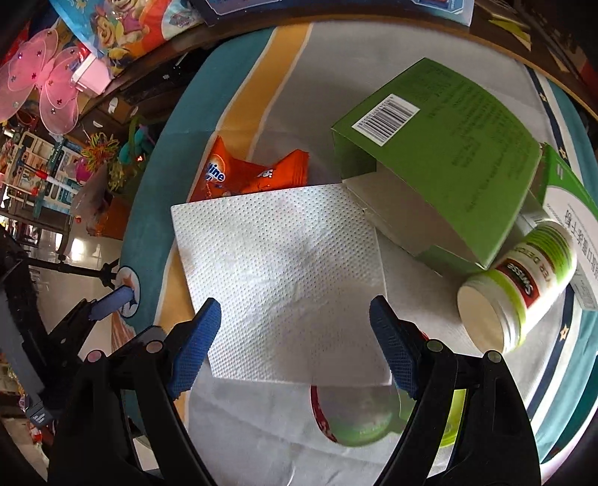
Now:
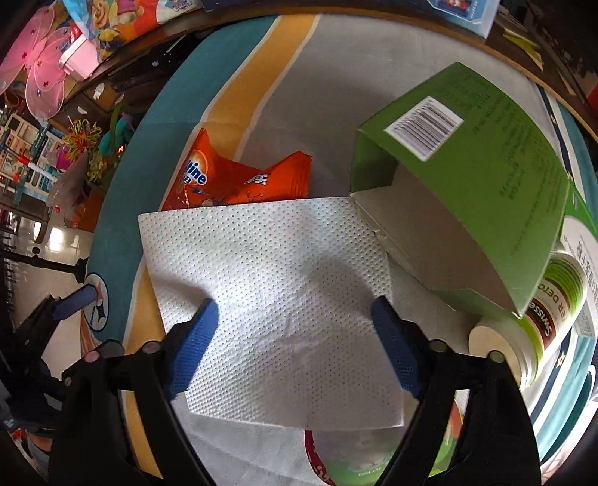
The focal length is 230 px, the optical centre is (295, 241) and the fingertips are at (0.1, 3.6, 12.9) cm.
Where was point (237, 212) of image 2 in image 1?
[249, 199]
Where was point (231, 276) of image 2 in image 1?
[247, 252]
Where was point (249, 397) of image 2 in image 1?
[264, 358]
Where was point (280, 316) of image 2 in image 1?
[288, 285]
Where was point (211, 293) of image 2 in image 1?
[231, 267]
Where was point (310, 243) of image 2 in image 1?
[310, 222]
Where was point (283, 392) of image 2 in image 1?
[292, 352]
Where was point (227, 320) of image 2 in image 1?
[244, 290]
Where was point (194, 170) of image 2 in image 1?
[214, 170]
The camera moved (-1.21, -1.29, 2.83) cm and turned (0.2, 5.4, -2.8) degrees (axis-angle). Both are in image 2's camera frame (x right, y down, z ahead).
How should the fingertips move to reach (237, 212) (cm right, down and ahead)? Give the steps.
In image 1: (249, 199)
Lens distortion: small
Corrected for the turn = (249, 199) rotated by (-0.2, -5.4, 2.8) degrees = (228, 196)
Disparity in y = 196 - 212 = -16 px
Pixels from centre = 196 - 241 = -45 px
Depth = (focal length * move down - pixels from centre * move ahead) / disparity = (230 * (-1.29) - (-45) * 2.83) / (-16) = (-296.7 - (-127.35)) / (-16) = -169.35 / (-16) = 10.6 cm
Right of the camera = (x - centre x) * depth / focal length = (237 - 295) * 10.6 / 230 = -2.7 cm
Down from the camera = (y - centre y) * depth / focal length = (212 - 241) * 10.6 / 230 = -1.3 cm
From the fingertips = (right, down, depth) - fingertips = (-2.7, -1.3, 10.6) - (0.1, 3.6, 12.9) = (-2.8, -4.9, -2.3) cm
Between the fingers? no
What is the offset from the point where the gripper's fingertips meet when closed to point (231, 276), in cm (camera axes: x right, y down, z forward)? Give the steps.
In image 1: (247, 252)
Lens distortion: small
Corrected for the turn = (247, 252) rotated by (-0.2, -5.4, 2.8) degrees = (223, 250)
Disparity in y = 250 - 276 = -26 px
Pixels from centre = 250 - 241 = 9 px
Depth = (focal length * move down - pixels from centre * move ahead) / disparity = (230 * (-1.29) - 9 * 2.83) / (-26) = (-296.7 - 25.47) / (-26) = -322.17 / (-26) = 12.4 cm
Right of the camera ~ -3.6 cm
Down from the camera ~ 2.0 cm
From the fingertips = (right, down, depth) - fingertips = (-3.6, 2.0, 12.4) - (0.1, 3.6, 12.9) = (-3.7, -1.6, -0.5) cm
Between the fingers? maybe
